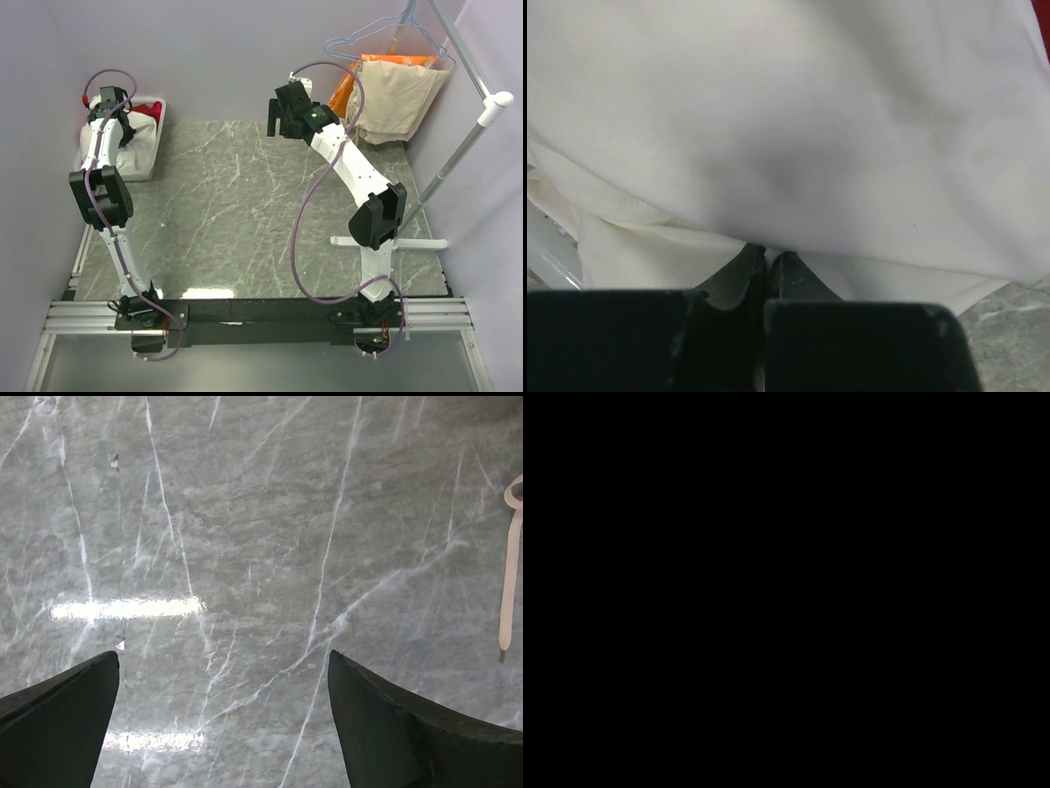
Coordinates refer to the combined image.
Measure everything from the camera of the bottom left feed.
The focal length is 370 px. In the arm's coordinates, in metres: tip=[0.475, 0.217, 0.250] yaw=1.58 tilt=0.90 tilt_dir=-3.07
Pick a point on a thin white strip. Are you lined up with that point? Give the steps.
Thin white strip: at (510, 580)
Spot straight below the gripper: (249, 638)
Error right in the picture ~ 0.266 m
Error up in the picture ~ 0.060 m
Picture right, in the arm's axes = (cos(yaw), sin(yaw)) = (cos(1.58), sin(1.58)) = (-0.009, 1.000)
Picture up, in the arm's axes = (-sin(yaw), cos(yaw)) = (-1.000, -0.009)
Move = error right * picture right + error up * picture up = 0.266 * (-0.009, 1.000) + 0.060 * (-1.000, -0.009) = (-0.062, 0.265) m
New position = tip + move = (0.475, 0.217) + (-0.062, 0.265) = (0.413, 0.482) m
Length of the move = sqrt((-0.062)**2 + 0.265**2) = 0.272 m
Lined up (within 0.02 m)? 0.272 >= 0.02, so no
